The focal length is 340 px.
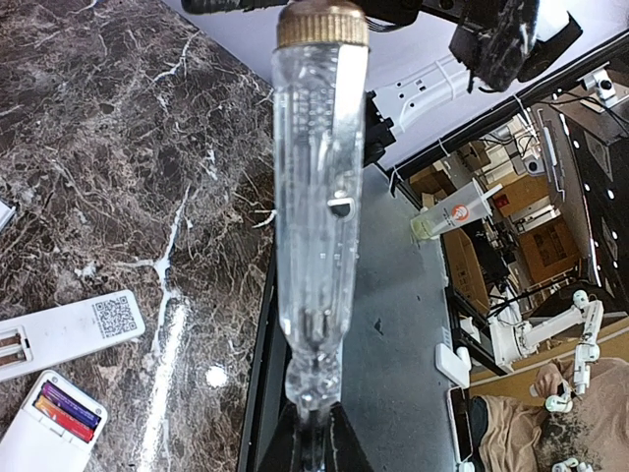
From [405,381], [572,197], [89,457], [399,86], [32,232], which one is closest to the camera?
[89,457]

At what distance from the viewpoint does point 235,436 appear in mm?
252

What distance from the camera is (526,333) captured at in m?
0.795

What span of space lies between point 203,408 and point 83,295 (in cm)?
13.2

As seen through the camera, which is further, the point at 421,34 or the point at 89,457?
the point at 421,34

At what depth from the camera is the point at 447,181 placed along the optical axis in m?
3.230

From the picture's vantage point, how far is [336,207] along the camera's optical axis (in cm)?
6.0

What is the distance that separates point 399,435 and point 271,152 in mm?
442

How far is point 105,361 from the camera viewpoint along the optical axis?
20.5 cm

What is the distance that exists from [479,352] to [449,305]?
0.496ft

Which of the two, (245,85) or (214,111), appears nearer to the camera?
(214,111)

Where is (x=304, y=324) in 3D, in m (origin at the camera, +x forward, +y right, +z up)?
(0.065, 0.000, -0.017)

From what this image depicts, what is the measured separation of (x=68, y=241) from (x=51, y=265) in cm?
2.5

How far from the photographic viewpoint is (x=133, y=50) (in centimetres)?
34.6

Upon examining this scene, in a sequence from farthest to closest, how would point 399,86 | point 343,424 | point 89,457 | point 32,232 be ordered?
point 399,86 > point 32,232 > point 89,457 > point 343,424

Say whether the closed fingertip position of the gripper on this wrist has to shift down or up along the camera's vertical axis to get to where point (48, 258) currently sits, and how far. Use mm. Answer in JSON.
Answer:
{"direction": "up", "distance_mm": 39}

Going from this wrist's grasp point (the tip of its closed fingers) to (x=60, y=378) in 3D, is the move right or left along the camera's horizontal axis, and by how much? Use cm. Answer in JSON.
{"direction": "left", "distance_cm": 16.2}

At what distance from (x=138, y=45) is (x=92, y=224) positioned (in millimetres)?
270

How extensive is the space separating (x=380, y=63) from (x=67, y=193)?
0.563 m

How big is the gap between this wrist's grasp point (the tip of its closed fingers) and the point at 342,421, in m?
0.017

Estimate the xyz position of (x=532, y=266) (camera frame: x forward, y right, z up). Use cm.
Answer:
(442.1, 351.0, -45.9)

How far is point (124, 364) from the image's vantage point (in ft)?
0.704

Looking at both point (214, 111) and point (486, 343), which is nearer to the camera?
point (214, 111)

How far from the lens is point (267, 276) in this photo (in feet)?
1.202

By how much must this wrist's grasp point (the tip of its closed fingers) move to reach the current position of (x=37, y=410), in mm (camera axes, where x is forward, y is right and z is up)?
(51, -169, -53)

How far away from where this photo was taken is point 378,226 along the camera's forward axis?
0.621m

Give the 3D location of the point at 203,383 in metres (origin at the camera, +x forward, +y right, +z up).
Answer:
(0.256, -0.086, -0.122)
